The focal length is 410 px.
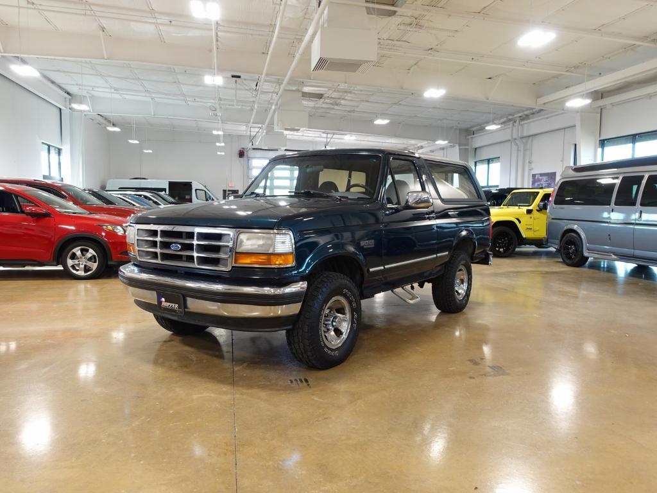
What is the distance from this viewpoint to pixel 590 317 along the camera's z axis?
5078 millimetres

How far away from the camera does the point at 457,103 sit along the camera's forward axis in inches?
687

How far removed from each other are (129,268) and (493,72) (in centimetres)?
1341

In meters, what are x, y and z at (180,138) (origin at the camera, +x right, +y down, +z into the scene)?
(-9.38, -6.82, 25.98)

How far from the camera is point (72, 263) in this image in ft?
22.8

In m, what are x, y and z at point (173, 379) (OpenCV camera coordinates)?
(-1.19, 1.02, 3.14)

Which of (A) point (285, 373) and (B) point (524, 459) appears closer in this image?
(B) point (524, 459)

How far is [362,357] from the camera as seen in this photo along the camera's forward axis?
3.64 m

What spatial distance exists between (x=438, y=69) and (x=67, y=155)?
15.9m

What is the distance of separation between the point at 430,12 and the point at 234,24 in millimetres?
4545

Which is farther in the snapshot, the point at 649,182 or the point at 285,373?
the point at 649,182

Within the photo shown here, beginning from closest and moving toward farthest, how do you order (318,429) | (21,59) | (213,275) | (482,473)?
(482,473) < (318,429) < (213,275) < (21,59)

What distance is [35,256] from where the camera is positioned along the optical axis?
6.69 m

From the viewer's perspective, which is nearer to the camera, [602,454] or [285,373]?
[602,454]

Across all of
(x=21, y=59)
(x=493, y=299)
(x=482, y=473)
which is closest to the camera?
(x=482, y=473)

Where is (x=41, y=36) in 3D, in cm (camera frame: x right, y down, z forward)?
(-708, -518, 1009)

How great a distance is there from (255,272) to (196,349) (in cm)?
141

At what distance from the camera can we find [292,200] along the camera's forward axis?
3.58m

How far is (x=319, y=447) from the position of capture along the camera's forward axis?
230 centimetres

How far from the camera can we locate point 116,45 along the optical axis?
34.0ft

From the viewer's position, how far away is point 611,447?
235 cm

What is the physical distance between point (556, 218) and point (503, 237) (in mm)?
1587

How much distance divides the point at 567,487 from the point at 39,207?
7761 mm
